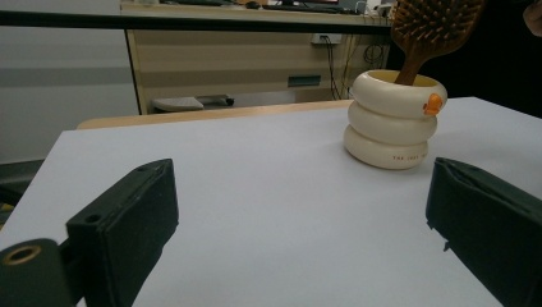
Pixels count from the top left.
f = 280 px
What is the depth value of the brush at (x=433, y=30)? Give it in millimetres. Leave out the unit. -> 289
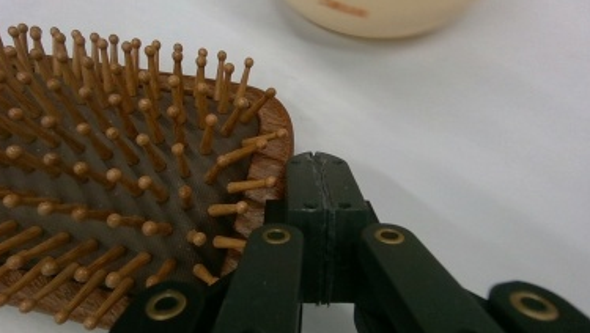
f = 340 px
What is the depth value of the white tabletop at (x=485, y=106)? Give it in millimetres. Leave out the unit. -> 134
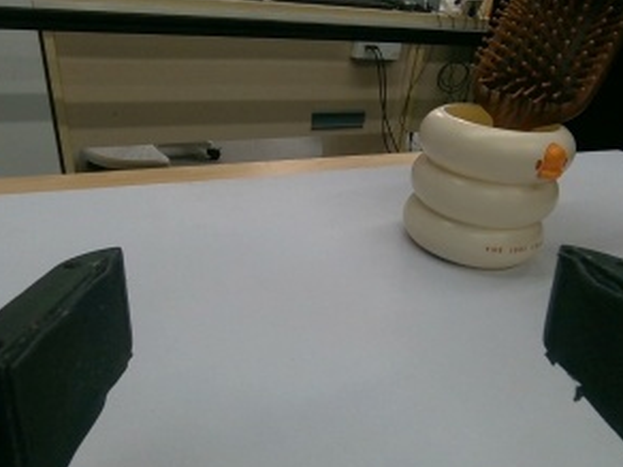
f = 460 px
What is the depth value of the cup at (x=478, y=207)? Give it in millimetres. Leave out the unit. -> 313
